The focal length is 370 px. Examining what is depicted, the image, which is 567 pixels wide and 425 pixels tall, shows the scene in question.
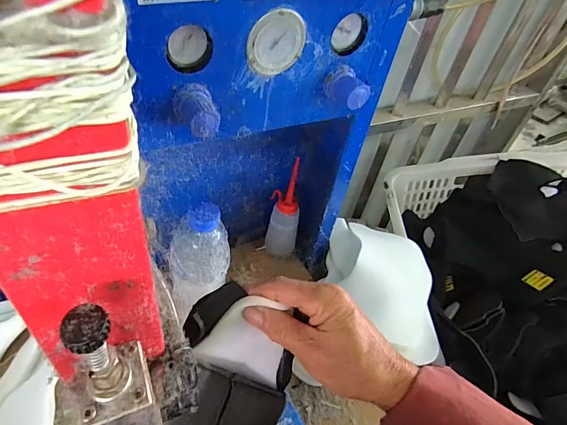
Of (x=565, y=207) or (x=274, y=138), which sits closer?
(x=274, y=138)

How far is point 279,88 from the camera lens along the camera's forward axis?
0.371 metres

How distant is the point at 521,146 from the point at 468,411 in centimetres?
233.8

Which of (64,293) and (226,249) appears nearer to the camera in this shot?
(64,293)

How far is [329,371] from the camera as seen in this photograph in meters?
0.290

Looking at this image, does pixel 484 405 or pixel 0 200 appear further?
pixel 484 405

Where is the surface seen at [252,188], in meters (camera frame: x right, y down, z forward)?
(-0.054, -0.043, 0.614)

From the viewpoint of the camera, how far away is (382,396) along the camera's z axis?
290 millimetres

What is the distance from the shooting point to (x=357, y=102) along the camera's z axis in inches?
15.03

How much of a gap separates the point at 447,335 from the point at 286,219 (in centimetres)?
27.6

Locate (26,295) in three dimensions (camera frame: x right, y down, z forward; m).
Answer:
(-0.105, 0.033, 0.141)

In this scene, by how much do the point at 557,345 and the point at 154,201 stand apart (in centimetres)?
61.7

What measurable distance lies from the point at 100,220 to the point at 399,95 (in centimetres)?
63.8

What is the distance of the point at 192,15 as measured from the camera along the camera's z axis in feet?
0.918

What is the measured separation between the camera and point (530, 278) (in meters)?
0.633

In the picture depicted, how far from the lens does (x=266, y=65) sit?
0.341 m

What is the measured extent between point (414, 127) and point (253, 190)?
1.265 feet

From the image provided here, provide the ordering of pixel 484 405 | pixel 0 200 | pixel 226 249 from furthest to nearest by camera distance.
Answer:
pixel 226 249 > pixel 484 405 > pixel 0 200

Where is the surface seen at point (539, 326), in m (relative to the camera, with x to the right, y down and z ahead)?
(0.370, 0.164, 0.618)

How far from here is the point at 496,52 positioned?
2.401ft

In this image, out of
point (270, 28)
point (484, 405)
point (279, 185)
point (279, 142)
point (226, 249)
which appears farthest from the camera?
point (279, 185)

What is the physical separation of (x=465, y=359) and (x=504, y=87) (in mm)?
516

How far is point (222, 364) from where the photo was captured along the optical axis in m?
0.314
